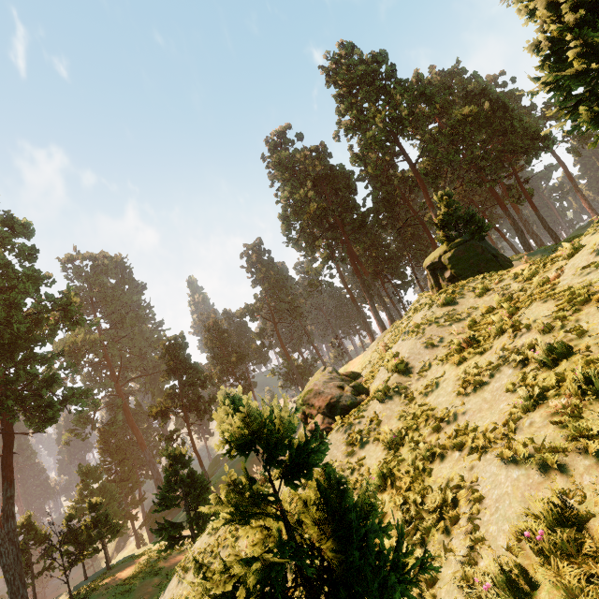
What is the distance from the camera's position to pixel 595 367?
5.01m

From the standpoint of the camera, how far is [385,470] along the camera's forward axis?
297 inches

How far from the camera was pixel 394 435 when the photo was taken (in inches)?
336

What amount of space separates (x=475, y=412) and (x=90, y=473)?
193ft

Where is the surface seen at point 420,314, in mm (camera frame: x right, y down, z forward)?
(5805, 740, 14344)

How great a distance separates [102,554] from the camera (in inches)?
2867

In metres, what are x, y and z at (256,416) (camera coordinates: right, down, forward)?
(-0.29, 0.79, 2.02)

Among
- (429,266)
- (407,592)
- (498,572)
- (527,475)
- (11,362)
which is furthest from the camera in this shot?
(11,362)

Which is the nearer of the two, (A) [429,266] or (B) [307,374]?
(A) [429,266]

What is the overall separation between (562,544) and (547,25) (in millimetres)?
17005

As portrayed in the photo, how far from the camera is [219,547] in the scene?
10141 mm

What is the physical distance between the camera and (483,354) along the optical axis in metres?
8.66

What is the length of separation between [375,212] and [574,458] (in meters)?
41.8

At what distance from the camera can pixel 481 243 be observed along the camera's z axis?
18375mm

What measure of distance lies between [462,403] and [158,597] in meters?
14.1

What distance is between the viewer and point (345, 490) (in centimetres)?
243

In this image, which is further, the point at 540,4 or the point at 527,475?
the point at 540,4

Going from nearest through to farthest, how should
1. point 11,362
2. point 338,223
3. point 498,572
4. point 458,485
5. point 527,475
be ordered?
point 498,572 < point 527,475 < point 458,485 < point 11,362 < point 338,223

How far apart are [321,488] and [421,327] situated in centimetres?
1135

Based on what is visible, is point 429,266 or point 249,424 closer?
point 249,424

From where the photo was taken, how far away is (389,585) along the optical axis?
1.68 m

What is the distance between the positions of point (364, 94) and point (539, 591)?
37.4m

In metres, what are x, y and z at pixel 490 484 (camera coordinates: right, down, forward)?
(3.23, 3.12, 5.06)
